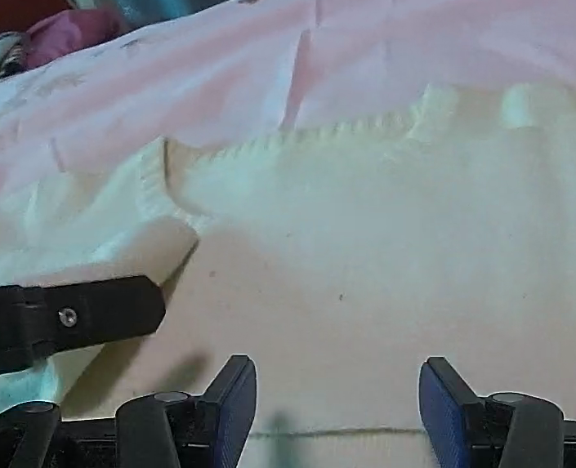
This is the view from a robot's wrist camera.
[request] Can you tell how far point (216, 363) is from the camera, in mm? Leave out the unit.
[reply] 219
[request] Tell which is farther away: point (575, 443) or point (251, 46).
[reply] point (251, 46)
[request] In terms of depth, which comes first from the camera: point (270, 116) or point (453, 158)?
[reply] point (453, 158)
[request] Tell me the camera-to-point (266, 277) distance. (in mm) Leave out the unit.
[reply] 243
